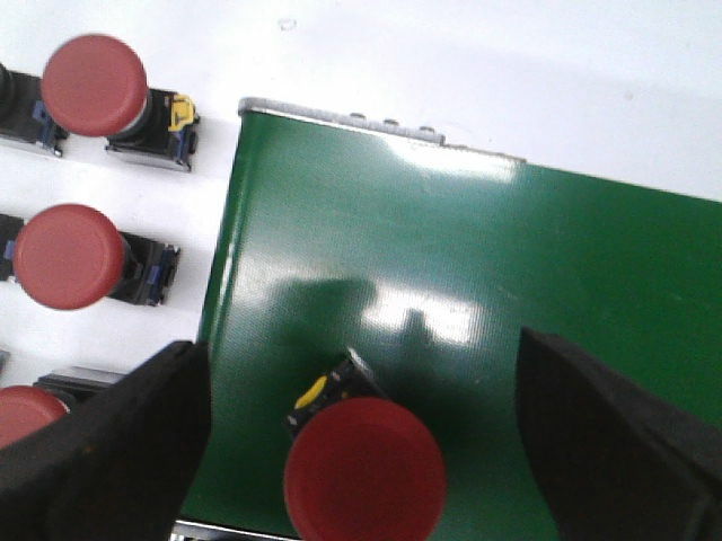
**what depth is the point at (536, 295) at
In mm, please.**
Around 210 mm.

**Say the depth of the point at (484, 225). In mm, please.**
Around 211 mm.

**From this vantage point, how far off is the point at (650, 277) (mm)?**
Around 212 mm.

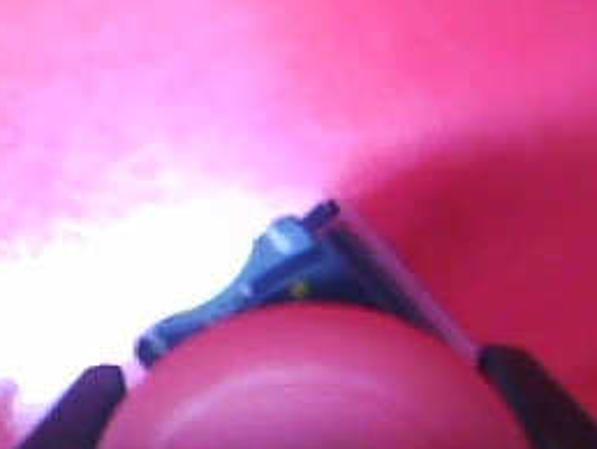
**what depth is the point at (63, 63) at
In mm, please.**
Around 187 mm.

**Say the depth of the point at (84, 52). In mm, please.**
Around 187 mm.

**From this vantage point, how far off is the point at (89, 24) (mm)?**
Around 186 mm.

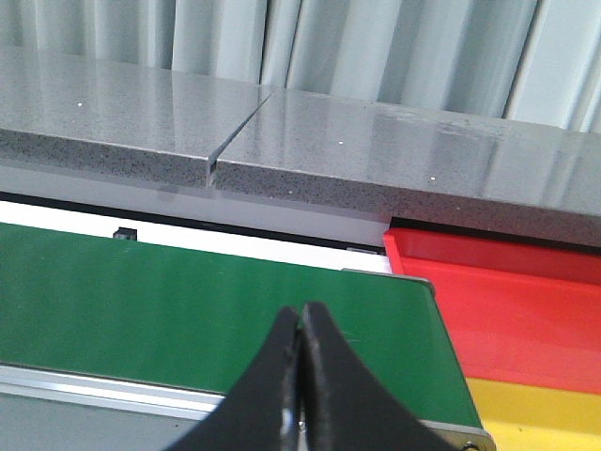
**what depth is the point at (529, 71) at
In mm, please.**
Around 1055 mm.

**Say the depth of the point at (382, 189). In mm, please.**
Around 527 mm.

**From this vantage point, how far off is the point at (293, 24) (mm)?**
Around 1074 mm.

